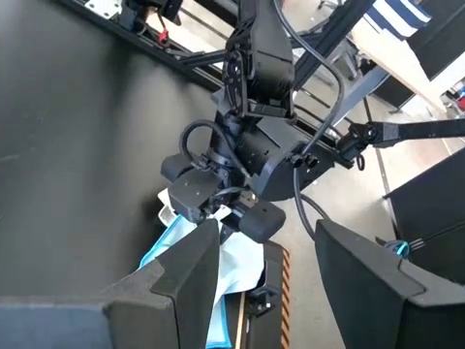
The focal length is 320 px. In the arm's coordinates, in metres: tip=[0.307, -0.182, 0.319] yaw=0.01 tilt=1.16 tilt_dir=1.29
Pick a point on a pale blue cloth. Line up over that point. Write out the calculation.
Pale blue cloth: at (235, 261)
Spot straight below the gripper: below the picture
Error right in the picture ≈ 0.153 m
Error up in the picture ≈ 0.140 m
Picture right, in the arm's axes = (cos(yaw), sin(yaw)) = (cos(0.01), sin(0.01)) = (1.000, 0.010)
Picture up, in the arm's axes = (-sin(yaw), cos(yaw)) = (-0.010, 1.000)
Move = error right × picture right + error up × picture up = 0.153 × (1.000, 0.010) + 0.140 × (-0.010, 1.000) = (0.152, 0.142) m
Target = tip + move = (0.307, -0.182) + (0.152, 0.142) = (0.459, -0.040) m
Length of the move = √(0.152² + 0.142²) = 0.208 m
Lined up before the move (within 0.02 m)? 0.208 ≥ 0.02, so no
